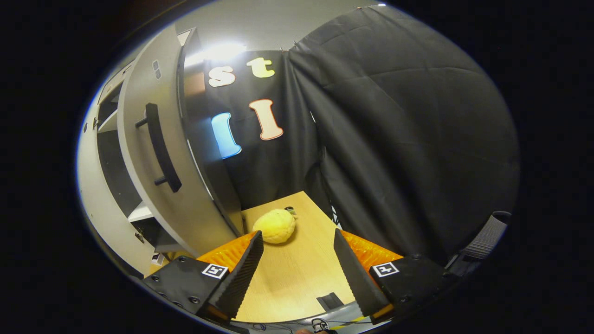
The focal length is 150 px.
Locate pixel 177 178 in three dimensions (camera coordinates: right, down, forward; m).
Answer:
(-0.170, 0.013, 0.159)

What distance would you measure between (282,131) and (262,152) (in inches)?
8.34

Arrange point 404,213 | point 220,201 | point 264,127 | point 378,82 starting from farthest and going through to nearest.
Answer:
1. point 264,127
2. point 404,213
3. point 378,82
4. point 220,201

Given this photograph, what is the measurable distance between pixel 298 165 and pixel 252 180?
0.337 meters

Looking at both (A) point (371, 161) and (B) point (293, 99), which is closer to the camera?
(A) point (371, 161)

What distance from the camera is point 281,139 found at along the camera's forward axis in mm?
952

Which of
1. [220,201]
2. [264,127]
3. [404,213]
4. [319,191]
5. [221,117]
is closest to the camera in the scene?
[220,201]

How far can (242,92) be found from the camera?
2.623 feet

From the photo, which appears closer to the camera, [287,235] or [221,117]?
[287,235]

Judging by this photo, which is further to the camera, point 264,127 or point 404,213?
point 264,127

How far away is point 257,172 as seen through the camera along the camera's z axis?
0.884 metres

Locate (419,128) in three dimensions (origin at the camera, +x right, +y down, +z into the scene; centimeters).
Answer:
(48.1, -18.9, 40.8)

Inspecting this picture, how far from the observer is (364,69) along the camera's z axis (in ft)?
1.623

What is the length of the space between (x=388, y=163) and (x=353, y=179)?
25.9 cm

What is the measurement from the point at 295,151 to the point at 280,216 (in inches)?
22.56

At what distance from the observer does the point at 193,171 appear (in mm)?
296

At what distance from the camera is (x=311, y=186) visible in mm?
1076

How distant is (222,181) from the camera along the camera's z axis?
0.509 metres

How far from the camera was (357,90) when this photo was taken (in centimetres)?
58.7

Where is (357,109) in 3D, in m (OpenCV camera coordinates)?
(0.302, -0.352, 0.646)

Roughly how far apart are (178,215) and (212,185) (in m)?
0.215

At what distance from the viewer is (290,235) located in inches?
22.07

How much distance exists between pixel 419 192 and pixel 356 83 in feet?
2.167
